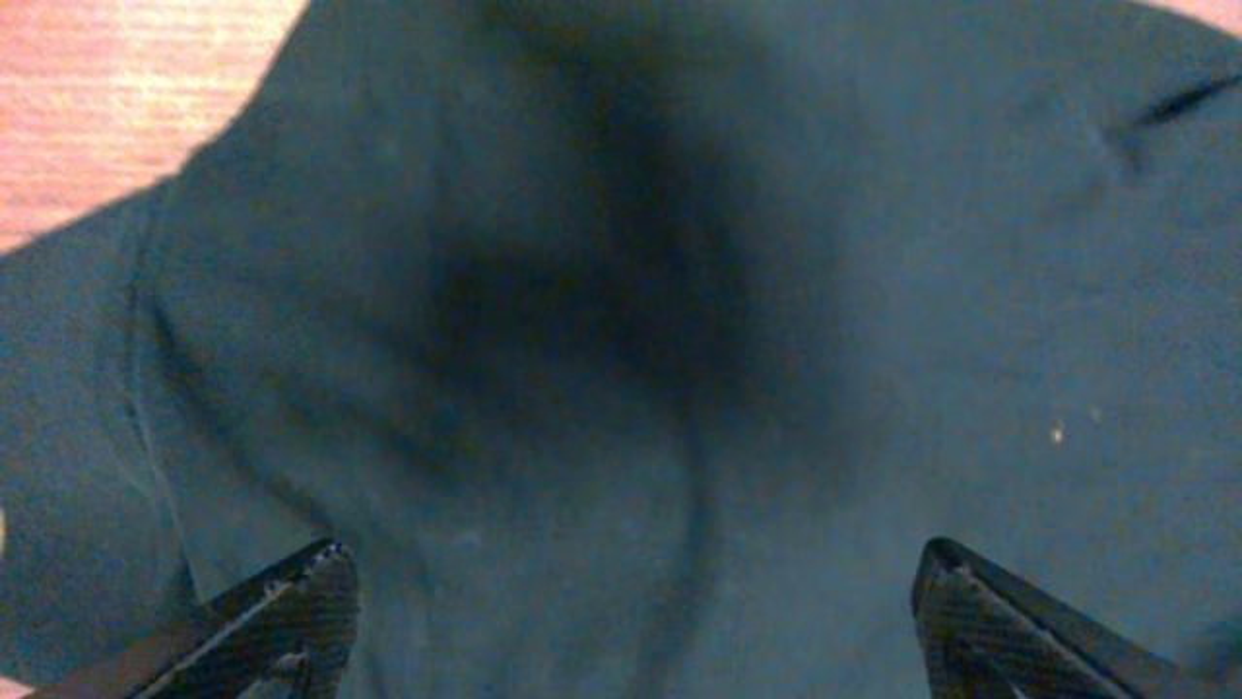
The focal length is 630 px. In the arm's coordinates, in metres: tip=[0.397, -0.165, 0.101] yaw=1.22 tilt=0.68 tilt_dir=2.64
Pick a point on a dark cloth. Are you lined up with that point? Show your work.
Dark cloth: pixel (631, 309)
Where the gripper would land, going straight down: (581, 529)
Error right in the image ≈ 0.015 m
Error up in the image ≈ 0.072 m
Image right, in the arm's axes = (cos(yaw), sin(yaw)) = (cos(1.22), sin(1.22)) = (0.344, 0.939)
Image up, in the arm's axes = (-sin(yaw), cos(yaw)) = (-0.939, 0.344)
Move = error right × image right + error up × image up = 0.015 × (0.344, 0.939) + 0.072 × (-0.939, 0.344) = (-0.062, 0.039) m
New position = tip + move = (0.397, -0.165) + (-0.062, 0.039) = (0.335, -0.126) m
Distance to move = √((-0.062)² + 0.039²) = 0.073 m
Lined up (within 0.02 m)? 0.073 ≥ 0.02, so no
